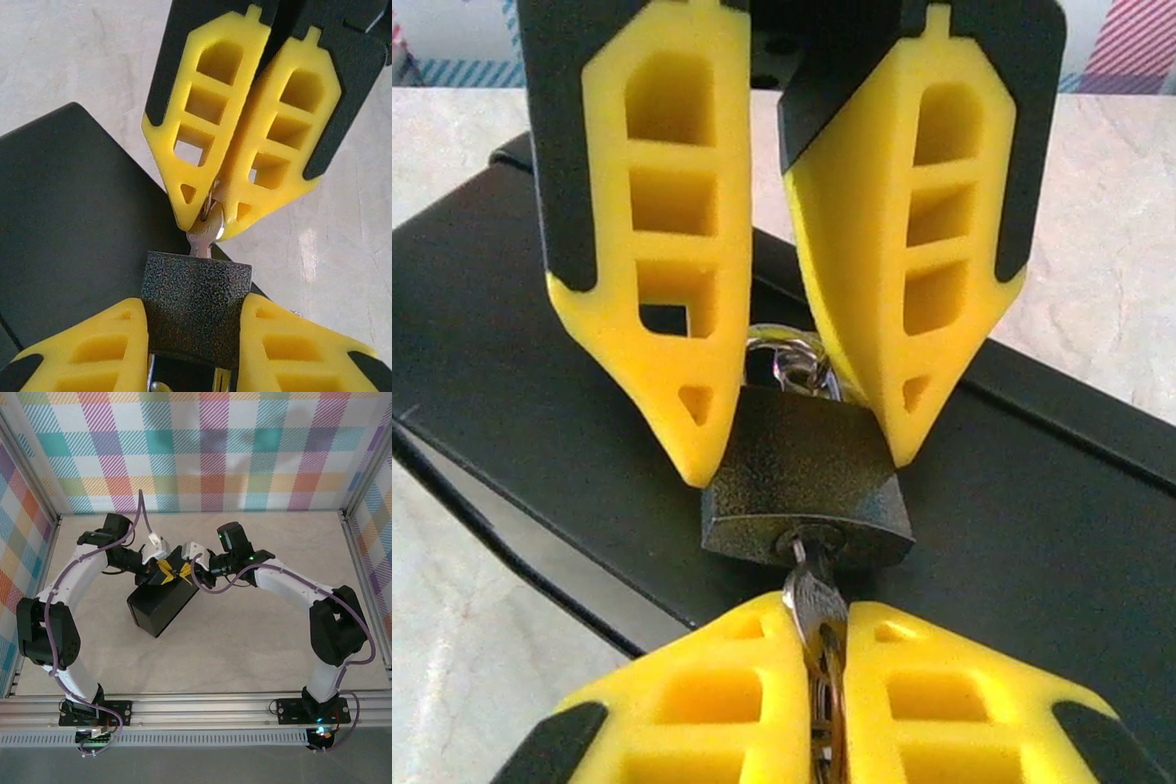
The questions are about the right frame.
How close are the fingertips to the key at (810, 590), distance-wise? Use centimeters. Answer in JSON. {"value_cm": 1.1}
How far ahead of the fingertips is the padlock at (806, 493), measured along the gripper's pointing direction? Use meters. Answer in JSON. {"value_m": 0.009}
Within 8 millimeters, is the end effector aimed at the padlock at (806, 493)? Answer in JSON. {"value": false}
